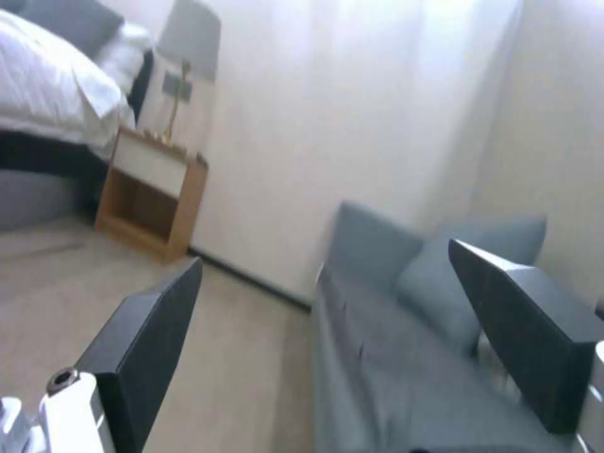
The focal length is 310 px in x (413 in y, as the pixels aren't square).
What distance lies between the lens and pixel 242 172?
191.7cm

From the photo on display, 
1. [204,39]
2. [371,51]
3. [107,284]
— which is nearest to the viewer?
[107,284]

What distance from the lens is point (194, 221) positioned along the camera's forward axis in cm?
189.3

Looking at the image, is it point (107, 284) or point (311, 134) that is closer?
point (107, 284)

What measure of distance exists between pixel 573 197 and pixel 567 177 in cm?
8.5

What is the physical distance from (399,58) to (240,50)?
973mm

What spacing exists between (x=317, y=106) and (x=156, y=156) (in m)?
0.944

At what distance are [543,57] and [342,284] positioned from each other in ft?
4.512

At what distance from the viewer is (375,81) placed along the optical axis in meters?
1.890

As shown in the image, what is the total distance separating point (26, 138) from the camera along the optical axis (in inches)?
45.45

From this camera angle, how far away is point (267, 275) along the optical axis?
1.941 m

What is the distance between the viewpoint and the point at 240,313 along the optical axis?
1.495 m

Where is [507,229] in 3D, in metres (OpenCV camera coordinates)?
(0.782, 0.018, 1.167)

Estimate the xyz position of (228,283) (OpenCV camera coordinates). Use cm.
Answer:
(-42.7, 26.2, 180.5)

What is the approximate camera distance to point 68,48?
1324mm

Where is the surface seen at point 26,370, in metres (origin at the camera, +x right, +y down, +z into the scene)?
(-0.618, 0.247, 0.687)

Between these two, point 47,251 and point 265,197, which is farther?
point 265,197

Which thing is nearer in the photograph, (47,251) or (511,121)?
(47,251)

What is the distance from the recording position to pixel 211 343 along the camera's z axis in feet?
3.727

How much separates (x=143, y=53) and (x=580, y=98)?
218.0 cm

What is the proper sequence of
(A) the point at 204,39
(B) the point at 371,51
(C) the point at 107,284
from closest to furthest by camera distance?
(C) the point at 107,284
(A) the point at 204,39
(B) the point at 371,51

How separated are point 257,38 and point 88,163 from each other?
1064 millimetres

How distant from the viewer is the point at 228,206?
1922mm
